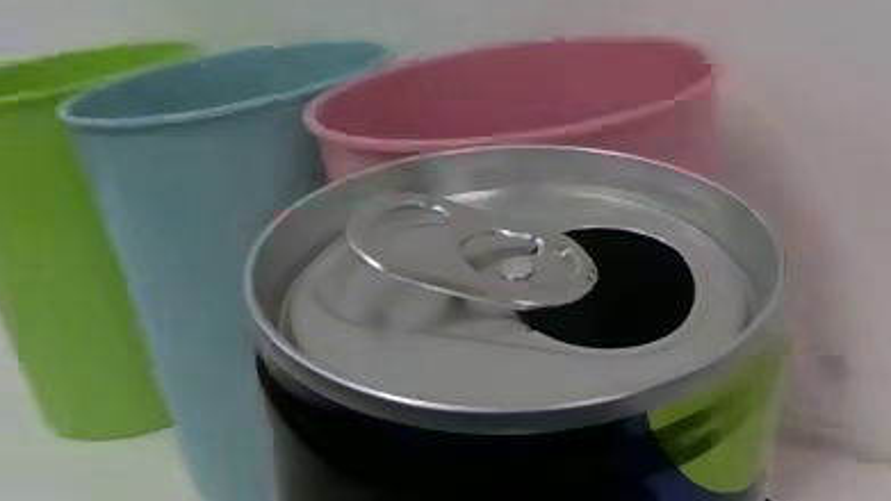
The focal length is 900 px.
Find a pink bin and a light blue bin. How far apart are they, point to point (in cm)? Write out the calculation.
Pink bin: pixel (481, 101), depth ~ 43.2 cm
Light blue bin: pixel (181, 176), depth ~ 38.7 cm
Offset in the image plane ~ 13.4 cm
Depth offset = 43.2 - 38.7 = 4.5 cm
Distance = sqrt(offset in the image plane**2 + depth offset**2) = sqrt(13.4**2 + 4.5**2) = 14.1 cm
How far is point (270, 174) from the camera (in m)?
0.396
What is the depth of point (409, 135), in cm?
42.1
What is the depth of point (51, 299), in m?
0.519
